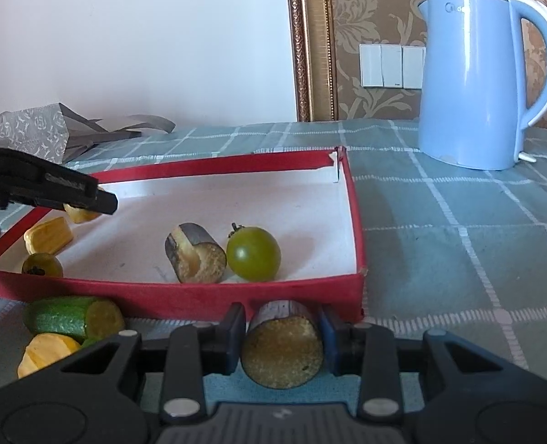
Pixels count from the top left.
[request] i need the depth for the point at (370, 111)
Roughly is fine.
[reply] The camera is 66 cm from the point at (370, 111).
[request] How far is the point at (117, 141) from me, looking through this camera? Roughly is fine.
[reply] 66 cm or so.
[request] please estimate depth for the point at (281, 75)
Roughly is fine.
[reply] The point at (281, 75) sits about 73 cm away.
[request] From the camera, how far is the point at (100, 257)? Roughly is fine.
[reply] 26 cm, roughly.
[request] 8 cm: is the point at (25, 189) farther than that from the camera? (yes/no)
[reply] yes
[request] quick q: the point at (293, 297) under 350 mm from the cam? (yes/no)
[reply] yes
